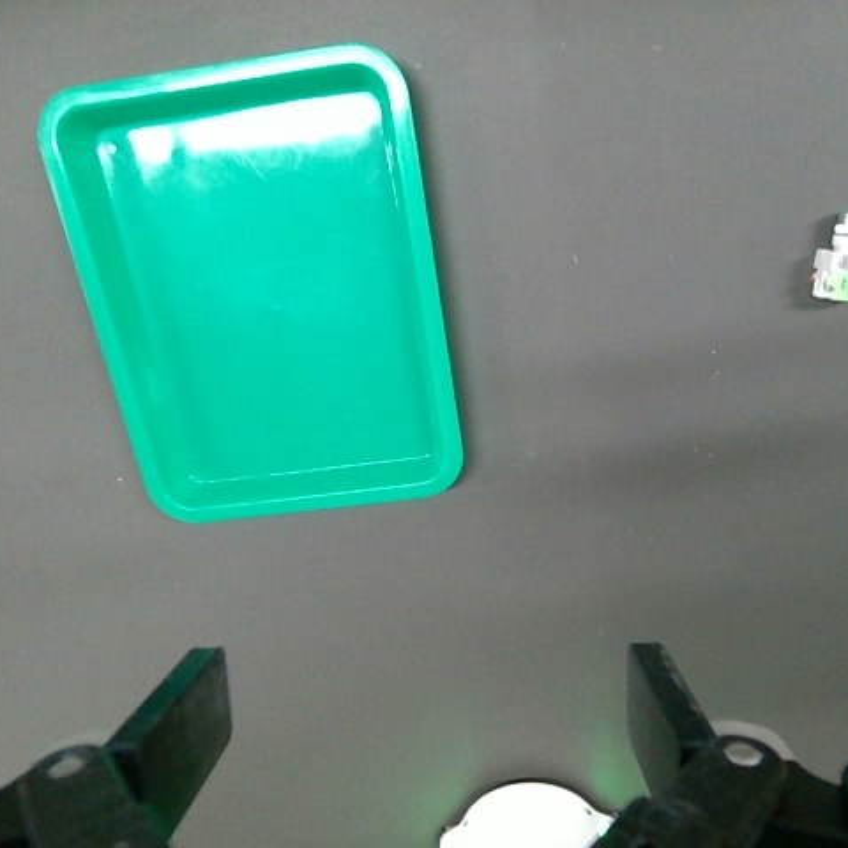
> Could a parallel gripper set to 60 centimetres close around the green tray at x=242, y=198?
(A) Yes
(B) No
A
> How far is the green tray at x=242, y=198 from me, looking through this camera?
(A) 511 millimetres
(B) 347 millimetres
A
